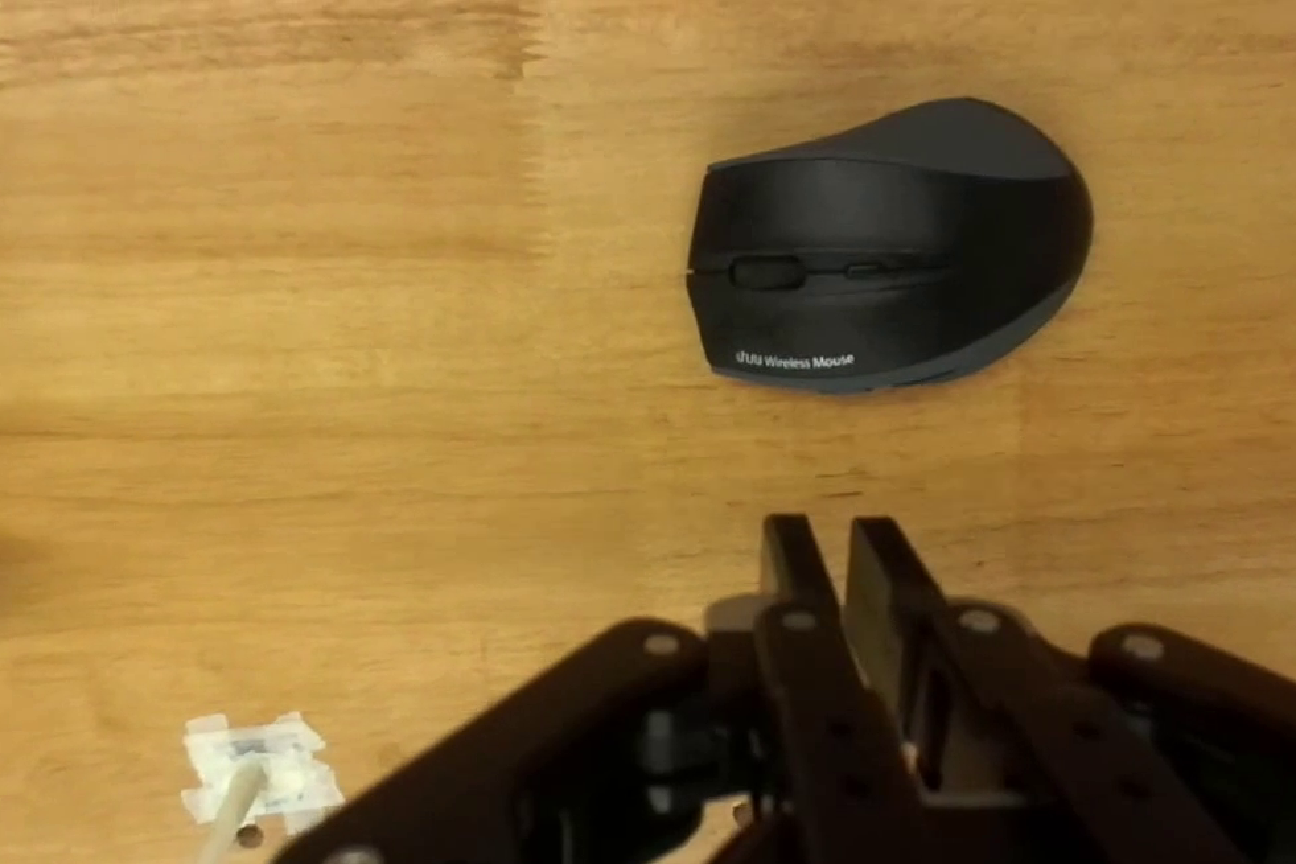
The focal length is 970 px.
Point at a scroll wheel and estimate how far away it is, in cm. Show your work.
Location: (760, 271)
Edge pixels: (729, 272), (806, 272)
Size in pixels = 806 - 729 = 77 px
Physical size ≈ 1.9 cm
Distance from the camera = focal length × physical size / size in pixels = 970 × 1.9 / 77 = 23.9 cm
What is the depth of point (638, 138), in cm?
25.0
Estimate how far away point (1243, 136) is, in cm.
25.4
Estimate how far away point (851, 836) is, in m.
0.080
